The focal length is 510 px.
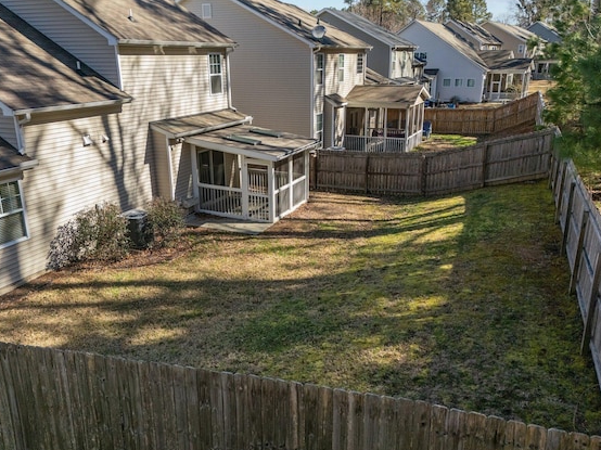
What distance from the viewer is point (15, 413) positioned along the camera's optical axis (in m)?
5.96

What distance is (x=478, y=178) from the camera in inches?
741

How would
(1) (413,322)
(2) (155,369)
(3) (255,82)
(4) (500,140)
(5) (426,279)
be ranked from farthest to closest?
(3) (255,82), (4) (500,140), (5) (426,279), (1) (413,322), (2) (155,369)

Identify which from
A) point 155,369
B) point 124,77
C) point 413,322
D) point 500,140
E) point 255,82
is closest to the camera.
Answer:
point 155,369

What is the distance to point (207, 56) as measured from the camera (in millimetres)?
18717

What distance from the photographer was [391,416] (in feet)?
14.9

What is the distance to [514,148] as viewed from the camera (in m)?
17.9

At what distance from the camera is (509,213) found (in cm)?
1473

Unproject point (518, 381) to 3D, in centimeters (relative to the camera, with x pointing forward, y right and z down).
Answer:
(709, 301, 216)

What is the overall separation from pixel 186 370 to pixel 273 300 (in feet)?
19.5

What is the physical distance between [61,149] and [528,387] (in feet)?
38.2

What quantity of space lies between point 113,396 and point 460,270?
7991 millimetres

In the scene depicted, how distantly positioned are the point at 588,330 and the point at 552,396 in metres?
1.36

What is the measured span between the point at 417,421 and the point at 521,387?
3193 mm

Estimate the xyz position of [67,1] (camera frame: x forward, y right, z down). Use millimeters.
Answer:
(14617, -6716, -6449)

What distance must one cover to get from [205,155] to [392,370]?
12.4 metres

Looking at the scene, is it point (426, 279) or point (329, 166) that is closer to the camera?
point (426, 279)

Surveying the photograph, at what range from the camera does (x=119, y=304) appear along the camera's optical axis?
11128mm

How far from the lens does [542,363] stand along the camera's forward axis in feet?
24.4

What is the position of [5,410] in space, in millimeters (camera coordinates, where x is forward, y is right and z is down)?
(5981, -3473, 2187)

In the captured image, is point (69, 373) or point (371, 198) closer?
point (69, 373)

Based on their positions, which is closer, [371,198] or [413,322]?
[413,322]

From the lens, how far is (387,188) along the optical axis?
20292 mm
